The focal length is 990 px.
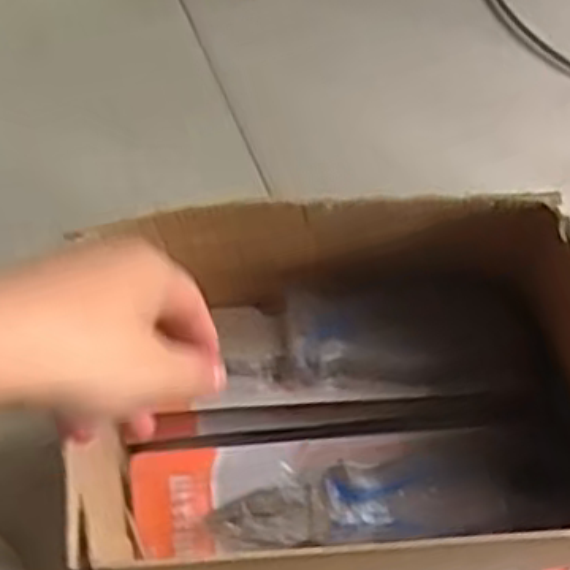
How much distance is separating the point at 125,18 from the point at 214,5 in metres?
0.074

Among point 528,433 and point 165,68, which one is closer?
point 528,433

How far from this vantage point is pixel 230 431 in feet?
1.887

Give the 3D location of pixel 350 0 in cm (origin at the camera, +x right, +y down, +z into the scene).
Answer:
(5.3, -23.0, 82.0)

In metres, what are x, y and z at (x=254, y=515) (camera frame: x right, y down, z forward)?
(-0.017, 0.129, 0.545)

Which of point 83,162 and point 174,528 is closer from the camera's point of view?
point 174,528

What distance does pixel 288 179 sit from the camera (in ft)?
2.527

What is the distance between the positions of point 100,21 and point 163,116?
0.333 feet

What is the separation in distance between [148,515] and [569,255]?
0.269m

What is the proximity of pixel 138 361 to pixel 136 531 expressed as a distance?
0.853 ft

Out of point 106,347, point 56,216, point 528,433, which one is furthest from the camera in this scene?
point 56,216

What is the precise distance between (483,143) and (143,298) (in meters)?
0.510

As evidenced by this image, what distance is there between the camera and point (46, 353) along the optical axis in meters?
0.293

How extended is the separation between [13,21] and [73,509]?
1.656ft

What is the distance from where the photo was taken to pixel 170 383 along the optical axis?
0.329 meters

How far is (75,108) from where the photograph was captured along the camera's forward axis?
0.809 m

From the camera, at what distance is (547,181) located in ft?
2.517

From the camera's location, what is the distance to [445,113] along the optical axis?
795 mm

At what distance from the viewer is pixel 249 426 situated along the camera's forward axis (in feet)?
1.882

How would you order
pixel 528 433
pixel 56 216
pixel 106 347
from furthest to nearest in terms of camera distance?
1. pixel 56 216
2. pixel 528 433
3. pixel 106 347

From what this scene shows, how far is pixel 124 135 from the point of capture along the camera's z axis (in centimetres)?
79.8

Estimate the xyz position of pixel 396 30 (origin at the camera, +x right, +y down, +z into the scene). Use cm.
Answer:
(9.0, -20.5, 81.5)

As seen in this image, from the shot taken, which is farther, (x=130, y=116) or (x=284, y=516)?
(x=130, y=116)
